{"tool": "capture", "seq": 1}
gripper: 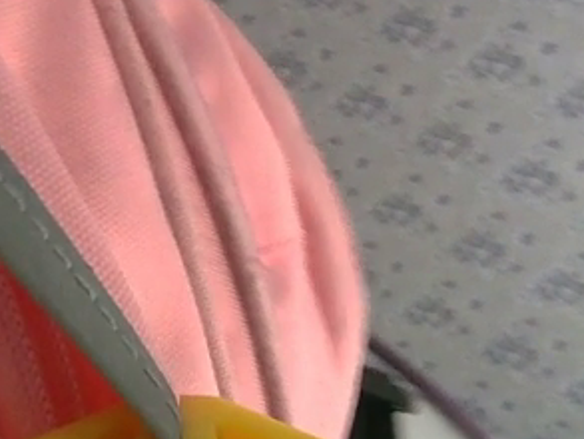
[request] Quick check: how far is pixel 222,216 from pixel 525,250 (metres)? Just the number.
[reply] 0.725
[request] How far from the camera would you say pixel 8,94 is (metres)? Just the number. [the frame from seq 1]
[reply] 0.098
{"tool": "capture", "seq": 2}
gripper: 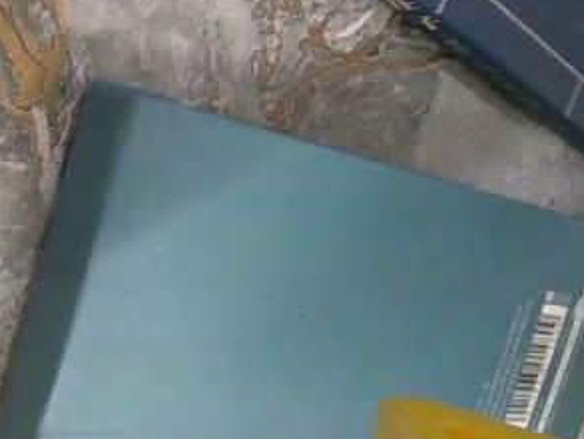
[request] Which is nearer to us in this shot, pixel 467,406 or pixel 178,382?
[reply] pixel 178,382
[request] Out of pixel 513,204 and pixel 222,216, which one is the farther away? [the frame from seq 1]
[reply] pixel 513,204
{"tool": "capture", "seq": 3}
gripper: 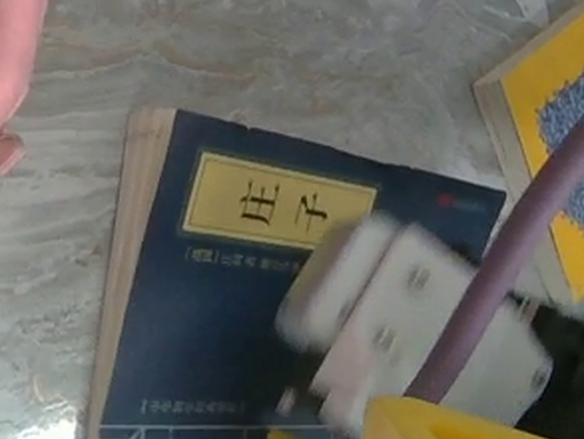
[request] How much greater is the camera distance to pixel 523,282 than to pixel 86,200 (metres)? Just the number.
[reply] 0.171
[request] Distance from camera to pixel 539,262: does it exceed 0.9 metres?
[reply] Nope
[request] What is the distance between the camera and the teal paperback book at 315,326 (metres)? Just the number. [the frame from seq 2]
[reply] 0.140
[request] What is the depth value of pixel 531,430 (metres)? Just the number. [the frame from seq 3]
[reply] 0.249
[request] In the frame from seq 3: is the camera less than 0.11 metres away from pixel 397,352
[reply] Nope
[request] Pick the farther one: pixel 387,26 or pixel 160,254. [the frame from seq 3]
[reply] pixel 387,26
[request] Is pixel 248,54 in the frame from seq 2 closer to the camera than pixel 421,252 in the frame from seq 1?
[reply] Yep
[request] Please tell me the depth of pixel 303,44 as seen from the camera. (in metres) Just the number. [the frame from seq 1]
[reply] 0.784
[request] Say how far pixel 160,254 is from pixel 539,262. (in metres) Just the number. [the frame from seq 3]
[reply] 0.261
